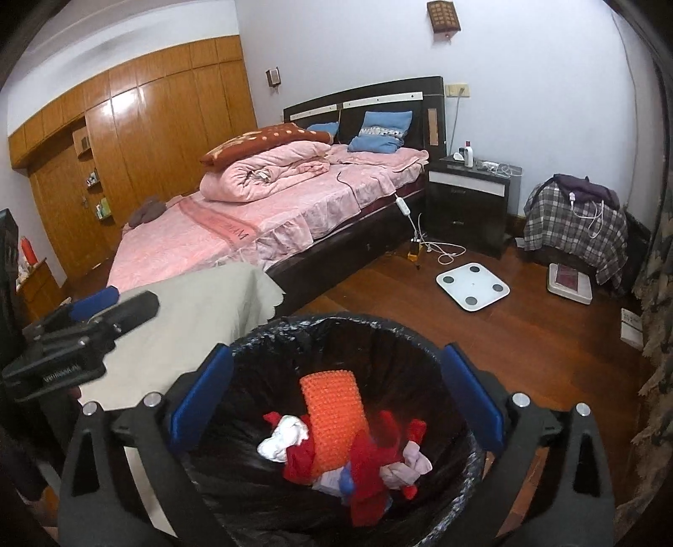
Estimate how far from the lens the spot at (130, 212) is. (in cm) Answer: 237.8 cm
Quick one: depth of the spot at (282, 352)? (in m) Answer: 0.344 m
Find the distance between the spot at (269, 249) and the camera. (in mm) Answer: 1005 mm
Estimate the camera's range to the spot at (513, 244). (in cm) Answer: 132.1 cm
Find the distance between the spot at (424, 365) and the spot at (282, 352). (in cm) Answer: 19.2 cm
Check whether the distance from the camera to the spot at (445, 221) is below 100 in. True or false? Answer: True
